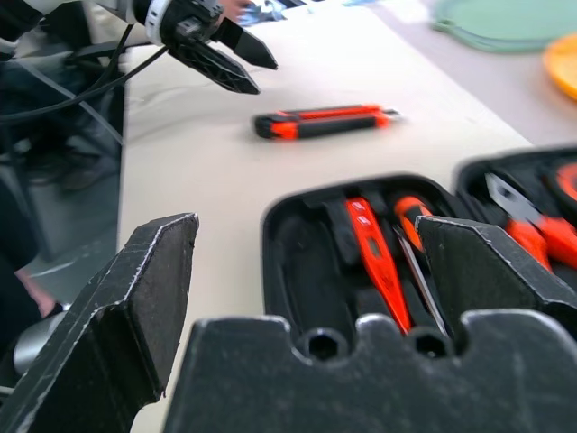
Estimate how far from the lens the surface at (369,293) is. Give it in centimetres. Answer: The depth is 22.1 cm.
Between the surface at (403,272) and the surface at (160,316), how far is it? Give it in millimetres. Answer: Looks like 195 mm.
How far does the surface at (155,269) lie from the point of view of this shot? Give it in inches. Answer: It's roughly 2.7 in from the lens.
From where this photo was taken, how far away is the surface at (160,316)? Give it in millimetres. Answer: Roughly 70 mm from the viewpoint.
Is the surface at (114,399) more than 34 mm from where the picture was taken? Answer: yes
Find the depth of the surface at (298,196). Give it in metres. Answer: About 0.270 m.
